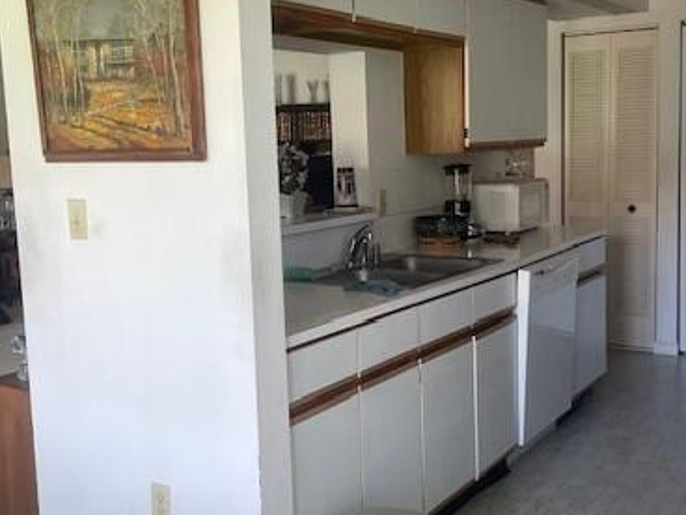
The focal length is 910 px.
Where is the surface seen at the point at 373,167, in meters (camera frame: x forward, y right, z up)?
(4.01, 0.14, 0.40)

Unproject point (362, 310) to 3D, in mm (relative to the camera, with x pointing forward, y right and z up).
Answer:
(2726, 59, -160)

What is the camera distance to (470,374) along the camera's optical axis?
11.1 ft

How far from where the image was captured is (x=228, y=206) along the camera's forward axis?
2220 mm

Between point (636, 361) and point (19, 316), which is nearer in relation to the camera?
point (636, 361)

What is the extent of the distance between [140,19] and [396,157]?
205cm

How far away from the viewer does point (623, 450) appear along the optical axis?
158 inches

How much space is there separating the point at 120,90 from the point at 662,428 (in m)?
3.11

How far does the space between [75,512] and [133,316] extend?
653 millimetres

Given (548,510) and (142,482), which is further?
(548,510)

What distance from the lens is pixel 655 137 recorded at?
5418 millimetres

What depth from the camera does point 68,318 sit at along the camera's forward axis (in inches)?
102

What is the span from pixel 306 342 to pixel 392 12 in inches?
55.8

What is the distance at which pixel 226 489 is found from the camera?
91.7 inches

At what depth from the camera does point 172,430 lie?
2.41 metres

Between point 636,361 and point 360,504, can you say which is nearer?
point 360,504

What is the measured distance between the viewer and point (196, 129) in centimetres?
222

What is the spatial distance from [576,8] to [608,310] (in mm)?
1922

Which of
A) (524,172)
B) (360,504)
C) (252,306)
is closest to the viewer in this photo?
(252,306)

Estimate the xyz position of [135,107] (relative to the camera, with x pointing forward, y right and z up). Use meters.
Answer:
(2.33, -0.53, 0.39)

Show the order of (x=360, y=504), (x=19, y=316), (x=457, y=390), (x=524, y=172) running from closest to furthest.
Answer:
(x=360, y=504), (x=457, y=390), (x=524, y=172), (x=19, y=316)

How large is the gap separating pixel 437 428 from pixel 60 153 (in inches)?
61.5

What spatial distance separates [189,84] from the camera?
2.22 metres
